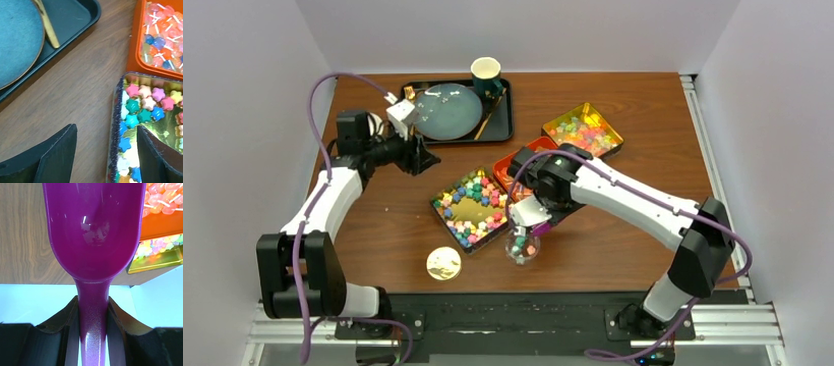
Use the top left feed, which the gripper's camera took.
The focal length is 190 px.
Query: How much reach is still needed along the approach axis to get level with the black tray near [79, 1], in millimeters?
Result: I'd say 297 mm.
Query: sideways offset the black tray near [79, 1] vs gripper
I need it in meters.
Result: 0.061 m to the left or so.
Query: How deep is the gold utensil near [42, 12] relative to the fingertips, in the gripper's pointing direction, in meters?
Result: Looks like 0.255 m.
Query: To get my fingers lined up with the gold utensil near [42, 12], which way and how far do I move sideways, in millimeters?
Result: About 121 mm to the left, I think.
